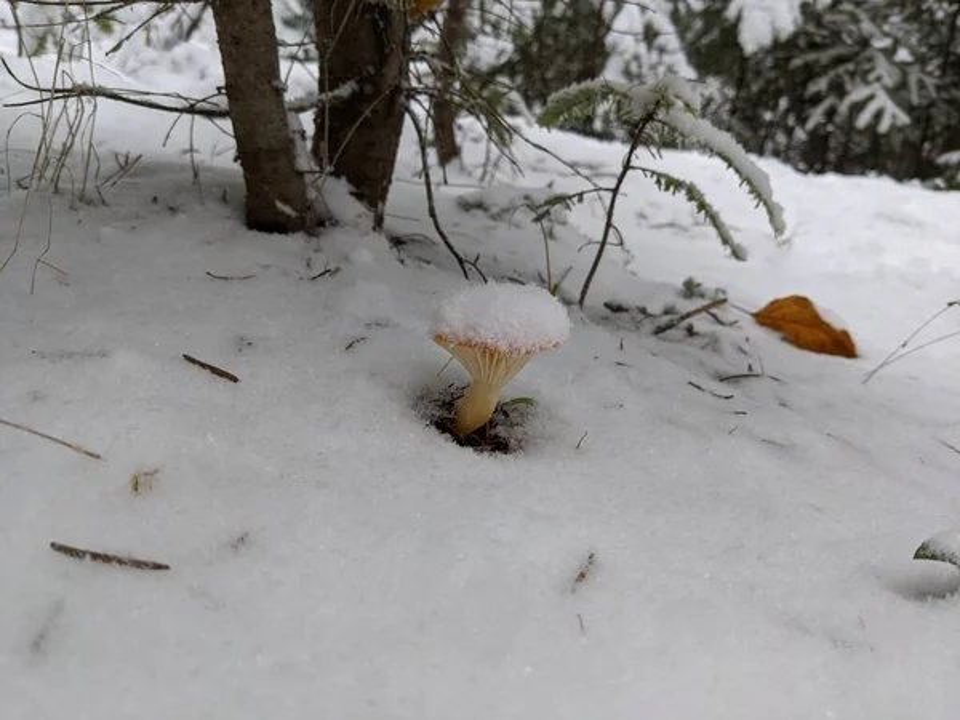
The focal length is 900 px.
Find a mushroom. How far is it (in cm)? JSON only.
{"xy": [496, 340], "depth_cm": 38.4}
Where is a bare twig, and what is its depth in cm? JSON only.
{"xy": [615, 197], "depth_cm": 55.9}
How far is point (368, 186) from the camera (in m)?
0.638
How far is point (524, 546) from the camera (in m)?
0.365
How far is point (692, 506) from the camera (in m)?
0.409
